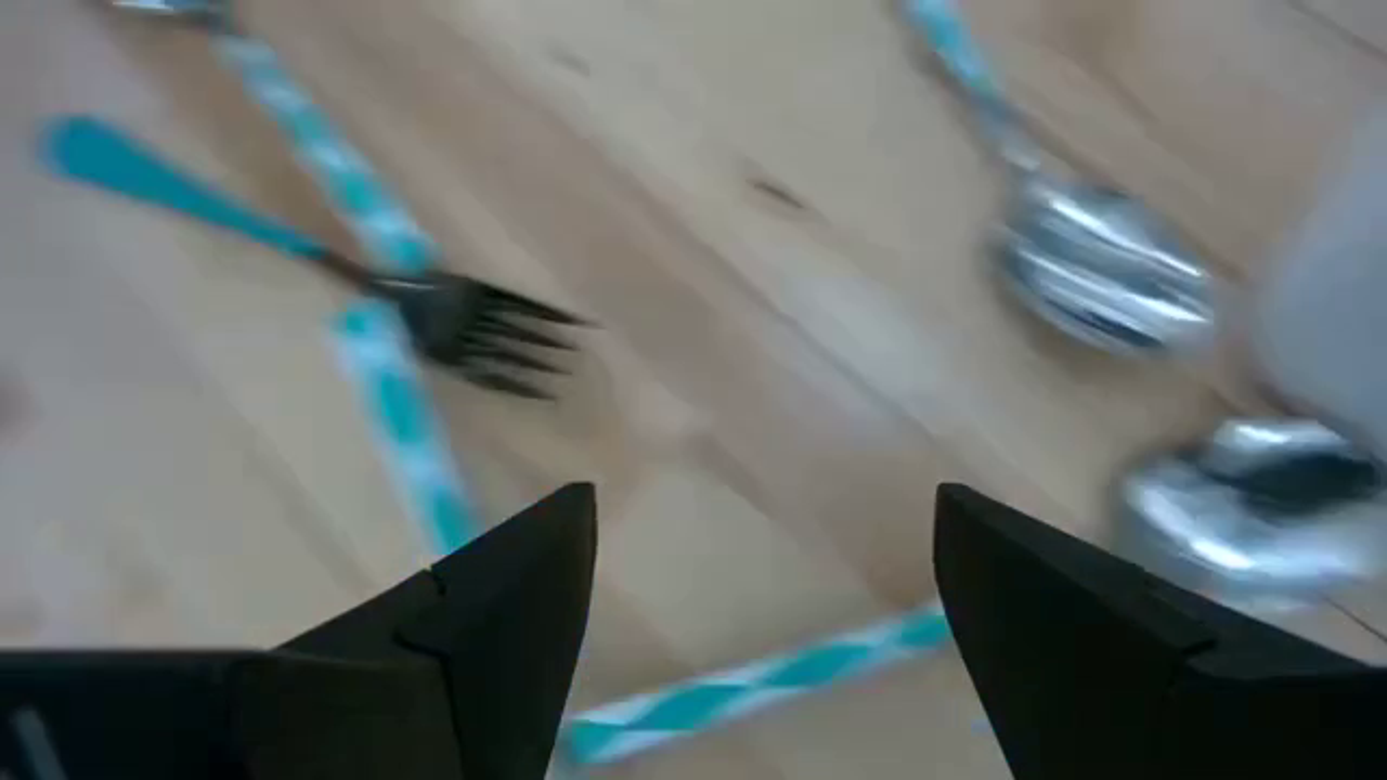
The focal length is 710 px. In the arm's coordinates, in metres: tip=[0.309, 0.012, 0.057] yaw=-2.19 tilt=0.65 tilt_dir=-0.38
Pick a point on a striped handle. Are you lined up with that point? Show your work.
Striped handle: pixel (653, 718)
Going straight down, the gripper lands at: (797, 535)
Error right in the picture ≈ -0.032 m
Error up in the picture ≈ -0.039 m
Picture right, in the arm's axes = (cos(yaw), sin(yaw)) = (cos(-2.19), sin(-2.19)) = (-0.580, -0.814)
Picture up, in the arm's axes = (-sin(yaw), cos(yaw)) = (0.814, -0.580)
Move = error right × picture right + error up × picture up = -0.032 × (-0.580, -0.814) + (-0.039) × (0.814, -0.580) = (-0.013, 0.049) m
Target = tip + move = (0.309, 0.012) + (-0.013, 0.049) = (0.296, 0.061) m
Distance to move = √((-0.013)² + 0.049²) = 0.051 m
Lined up (within 0.02 m)? 0.051 ≥ 0.02, so no
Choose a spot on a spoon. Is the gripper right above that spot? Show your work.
Spoon: pixel (1099, 271)
Going straight down, the gripper lands at: (797, 535)
Error right in the picture ≈ 0.070 m
Error up in the picture ≈ 0.056 m
Picture right, in the arm's axes = (cos(yaw), sin(yaw)) = (cos(-2.19), sin(-2.19)) = (-0.580, -0.814)
Picture up, in the arm's axes = (-sin(yaw), cos(yaw)) = (0.814, -0.580)
Move = error right × picture right + error up × picture up = 0.070 × (-0.580, -0.814) + 0.056 × (0.814, -0.580) = (0.005, -0.089) m
Target = tip + move = (0.309, 0.012) + (0.005, -0.089) = (0.314, -0.077) m
Distance to move = √(0.005² + (-0.089)²) = 0.089 m
Lined up (within 0.02 m)? 0.089 ≥ 0.02, so no
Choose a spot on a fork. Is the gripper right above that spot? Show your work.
Fork: pixel (464, 315)
Going straight down, the gripper lands at: (797, 535)
Error right in the picture ≈ -0.085 m
Error up in the picture ≈ 0.057 m
Picture right, in the arm's axes = (cos(yaw), sin(yaw)) = (cos(-2.19), sin(-2.19)) = (-0.580, -0.814)
Picture up, in the arm's axes = (-sin(yaw), cos(yaw)) = (0.814, -0.580)
Move = error right × picture right + error up × picture up = -0.085 × (-0.580, -0.814) + 0.057 × (0.814, -0.580) = (0.096, 0.036) m
Target = tip + move = (0.309, 0.012) + (0.096, 0.036) = (0.405, 0.048) m
Distance to move = √(0.096² + 0.036²) = 0.103 m
Lined up (within 0.02 m)? 0.103 ≥ 0.02, so no
